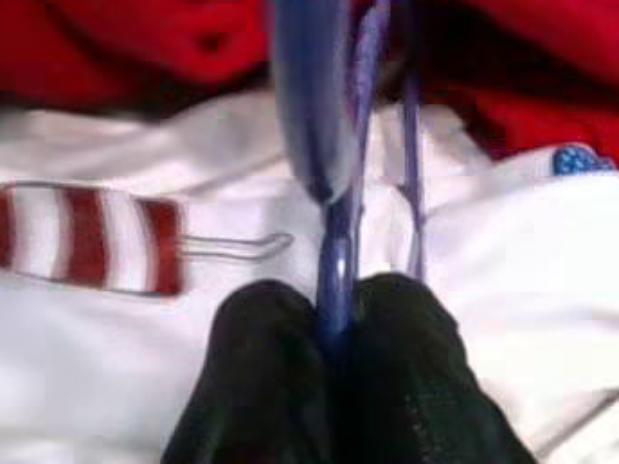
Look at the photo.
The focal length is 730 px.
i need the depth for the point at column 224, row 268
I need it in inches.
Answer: About 6.9 inches.
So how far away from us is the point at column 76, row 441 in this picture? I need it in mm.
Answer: About 144 millimeters.
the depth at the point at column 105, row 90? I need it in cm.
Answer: About 20.7 centimeters.
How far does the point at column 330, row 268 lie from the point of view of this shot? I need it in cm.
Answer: About 8.9 centimeters.
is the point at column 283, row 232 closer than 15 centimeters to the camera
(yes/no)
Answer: No.
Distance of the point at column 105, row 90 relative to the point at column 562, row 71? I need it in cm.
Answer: About 15.1 centimeters.
